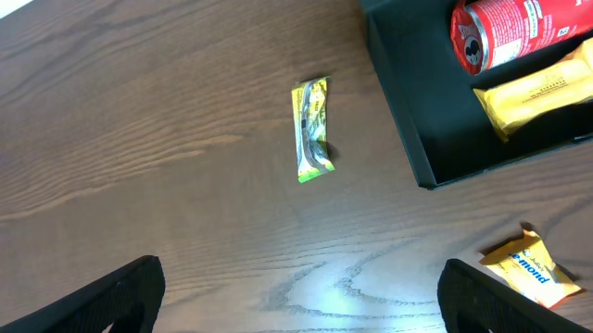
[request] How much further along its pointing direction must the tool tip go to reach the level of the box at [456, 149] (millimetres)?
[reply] About 239 mm, forward only.
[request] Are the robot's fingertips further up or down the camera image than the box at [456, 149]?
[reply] The robot's fingertips are further down in the camera image.
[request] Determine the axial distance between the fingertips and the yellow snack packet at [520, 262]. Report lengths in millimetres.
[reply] Close to 154 mm.
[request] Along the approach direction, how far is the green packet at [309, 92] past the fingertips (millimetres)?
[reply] The green packet at [309, 92]: 279 mm.
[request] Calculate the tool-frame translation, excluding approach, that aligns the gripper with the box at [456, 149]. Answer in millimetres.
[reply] The alignment correction needed for the box at [456, 149] in the gripper's own frame is 176 mm to the right and 58 mm down.
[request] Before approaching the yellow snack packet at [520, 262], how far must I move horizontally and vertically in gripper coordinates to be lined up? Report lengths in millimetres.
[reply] You'd move 220 mm to the right and 144 mm down.
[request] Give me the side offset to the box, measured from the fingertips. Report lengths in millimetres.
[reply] Roughly 176 mm to the right for the box.
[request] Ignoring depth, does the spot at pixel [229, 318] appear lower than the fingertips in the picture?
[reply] Yes.
